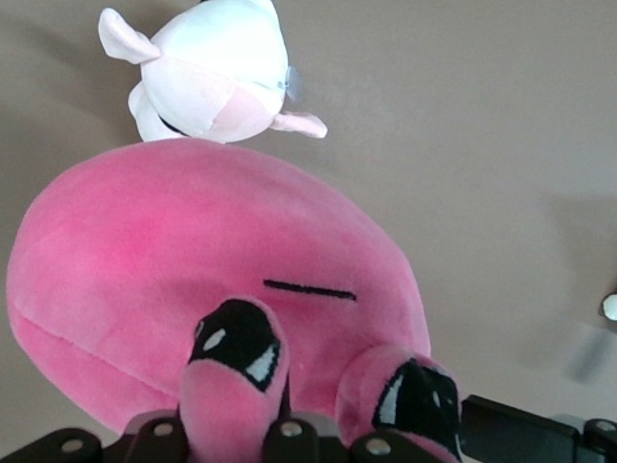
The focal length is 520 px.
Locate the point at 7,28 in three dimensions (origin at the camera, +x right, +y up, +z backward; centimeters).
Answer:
(-25.2, 17.0, -40.8)

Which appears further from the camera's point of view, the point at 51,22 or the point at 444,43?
the point at 444,43

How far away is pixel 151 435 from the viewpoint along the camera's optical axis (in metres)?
0.12

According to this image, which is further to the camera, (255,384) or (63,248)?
(63,248)

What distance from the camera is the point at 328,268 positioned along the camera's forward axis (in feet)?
0.59

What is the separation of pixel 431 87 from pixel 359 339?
0.47 m

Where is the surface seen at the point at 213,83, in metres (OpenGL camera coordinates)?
(-0.063, 0.098, -0.337)

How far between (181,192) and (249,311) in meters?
0.06

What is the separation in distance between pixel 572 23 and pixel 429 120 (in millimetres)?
219

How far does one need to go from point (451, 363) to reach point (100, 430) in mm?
440

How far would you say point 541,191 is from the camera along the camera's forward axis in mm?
680

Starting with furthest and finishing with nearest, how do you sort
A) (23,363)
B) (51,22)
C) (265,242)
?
(23,363) > (51,22) > (265,242)

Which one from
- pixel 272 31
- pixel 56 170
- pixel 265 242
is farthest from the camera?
pixel 56 170

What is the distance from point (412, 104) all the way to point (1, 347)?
48.9cm

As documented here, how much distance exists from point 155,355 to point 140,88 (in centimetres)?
33.6

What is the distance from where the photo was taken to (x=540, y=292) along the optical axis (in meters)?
0.73

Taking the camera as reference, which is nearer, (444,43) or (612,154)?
(444,43)

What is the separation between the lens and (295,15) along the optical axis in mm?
497

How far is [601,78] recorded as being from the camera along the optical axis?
0.67m

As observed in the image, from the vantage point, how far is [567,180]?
2.267 ft

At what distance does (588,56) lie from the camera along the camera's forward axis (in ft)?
2.13

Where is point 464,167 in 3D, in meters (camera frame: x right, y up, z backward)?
(0.184, 0.076, -0.624)

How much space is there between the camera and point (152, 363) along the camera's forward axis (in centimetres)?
16.6
